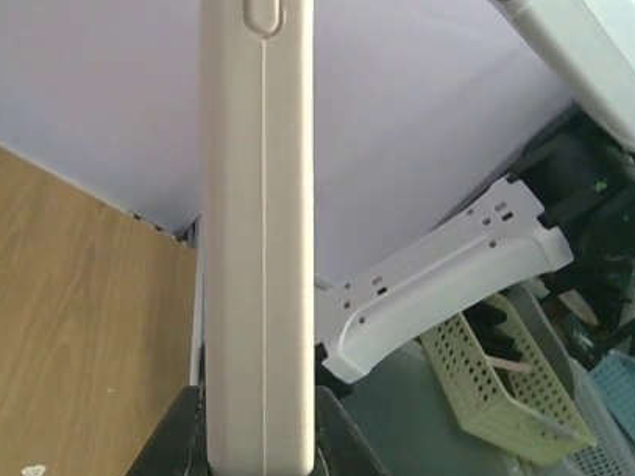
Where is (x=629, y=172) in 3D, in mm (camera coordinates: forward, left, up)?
(410, -199, 43)

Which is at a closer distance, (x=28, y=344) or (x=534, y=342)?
(x=28, y=344)

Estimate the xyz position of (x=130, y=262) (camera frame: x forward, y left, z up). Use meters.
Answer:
(0.636, 0.199, -0.027)

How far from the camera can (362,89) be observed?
2.313 ft

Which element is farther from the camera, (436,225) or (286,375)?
(436,225)

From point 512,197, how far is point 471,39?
1.006ft

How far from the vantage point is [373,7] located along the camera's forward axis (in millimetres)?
646

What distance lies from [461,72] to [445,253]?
0.333 m

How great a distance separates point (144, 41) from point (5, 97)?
168mm

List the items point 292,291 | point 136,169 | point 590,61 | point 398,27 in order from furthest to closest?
point 136,169
point 398,27
point 590,61
point 292,291

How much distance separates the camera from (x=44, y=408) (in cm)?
45.6

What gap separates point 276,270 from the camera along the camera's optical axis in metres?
0.065

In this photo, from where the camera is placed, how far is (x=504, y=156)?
79.7 centimetres

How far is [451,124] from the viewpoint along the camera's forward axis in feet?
2.476

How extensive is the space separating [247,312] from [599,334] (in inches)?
150.49

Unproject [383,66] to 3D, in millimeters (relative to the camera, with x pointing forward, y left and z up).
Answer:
(691, -73, 194)

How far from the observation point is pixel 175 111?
2.232ft

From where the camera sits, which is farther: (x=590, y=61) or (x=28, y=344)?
(x=28, y=344)

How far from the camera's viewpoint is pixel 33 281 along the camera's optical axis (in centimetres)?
52.9

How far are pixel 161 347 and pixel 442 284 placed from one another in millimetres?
284

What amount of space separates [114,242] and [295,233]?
61.6 cm

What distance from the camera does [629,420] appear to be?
1.362 metres

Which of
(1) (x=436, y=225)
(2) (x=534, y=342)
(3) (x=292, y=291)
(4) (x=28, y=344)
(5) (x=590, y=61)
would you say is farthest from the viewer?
(2) (x=534, y=342)
